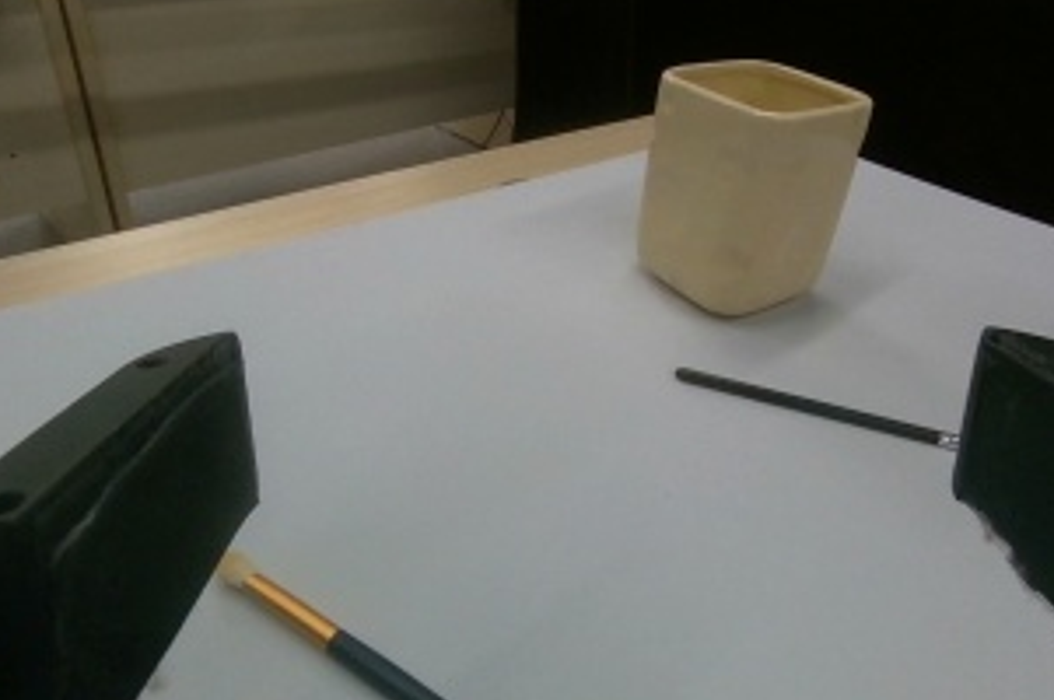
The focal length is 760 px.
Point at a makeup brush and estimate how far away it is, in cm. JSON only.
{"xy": [320, 628], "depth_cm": 22.1}
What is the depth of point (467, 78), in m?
1.83
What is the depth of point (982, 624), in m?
0.24
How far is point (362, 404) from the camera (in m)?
0.32
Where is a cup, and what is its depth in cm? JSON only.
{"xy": [758, 124], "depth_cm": 33.3}
